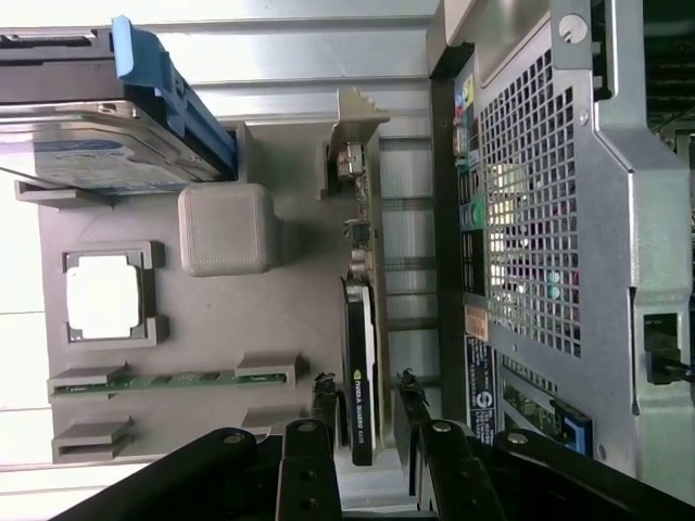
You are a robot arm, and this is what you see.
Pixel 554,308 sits 0.159 m from the camera.
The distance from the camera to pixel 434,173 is 0.266 m.
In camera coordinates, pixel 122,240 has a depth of 0.268 m.
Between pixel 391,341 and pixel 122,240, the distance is 0.185 m.
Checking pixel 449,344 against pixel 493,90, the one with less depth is pixel 493,90.
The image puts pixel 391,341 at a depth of 0.284 m.
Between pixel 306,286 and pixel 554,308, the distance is 0.155 m.
